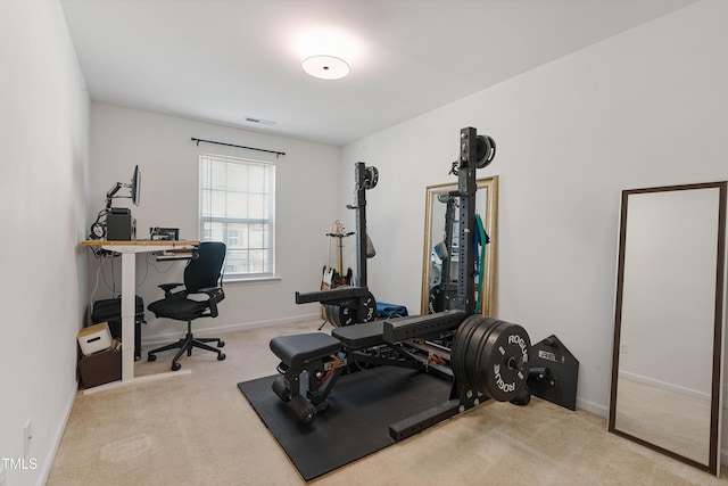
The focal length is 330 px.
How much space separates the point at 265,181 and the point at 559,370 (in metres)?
4.15

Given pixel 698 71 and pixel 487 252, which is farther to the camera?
pixel 487 252

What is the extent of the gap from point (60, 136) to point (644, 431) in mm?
4211

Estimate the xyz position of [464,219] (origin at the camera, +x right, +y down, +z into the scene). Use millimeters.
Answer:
(715, -170, 2357)

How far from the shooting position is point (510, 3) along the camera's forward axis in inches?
80.4

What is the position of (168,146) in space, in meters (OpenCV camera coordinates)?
(-2.37, -1.18, 4.03)

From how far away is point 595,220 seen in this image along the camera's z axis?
2.48 metres

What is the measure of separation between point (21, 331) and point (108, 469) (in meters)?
0.95

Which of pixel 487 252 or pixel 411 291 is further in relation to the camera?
pixel 411 291

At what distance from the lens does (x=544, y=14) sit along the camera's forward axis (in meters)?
2.13

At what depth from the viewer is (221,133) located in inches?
172

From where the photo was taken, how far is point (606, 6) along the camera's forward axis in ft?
6.75

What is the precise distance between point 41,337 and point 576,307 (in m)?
3.41

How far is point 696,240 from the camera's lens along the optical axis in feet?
6.72

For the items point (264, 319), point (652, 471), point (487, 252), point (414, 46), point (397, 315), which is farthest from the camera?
point (264, 319)

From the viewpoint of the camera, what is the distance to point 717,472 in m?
1.82

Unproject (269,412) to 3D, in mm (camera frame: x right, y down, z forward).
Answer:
(-684, 1220, 2389)

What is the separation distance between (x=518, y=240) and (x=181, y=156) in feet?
13.0

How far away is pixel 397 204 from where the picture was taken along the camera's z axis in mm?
4289

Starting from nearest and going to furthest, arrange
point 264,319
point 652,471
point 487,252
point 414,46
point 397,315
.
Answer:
point 652,471
point 414,46
point 487,252
point 397,315
point 264,319

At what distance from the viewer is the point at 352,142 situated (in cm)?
518

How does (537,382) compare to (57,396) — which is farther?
(537,382)

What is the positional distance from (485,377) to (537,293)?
4.01ft
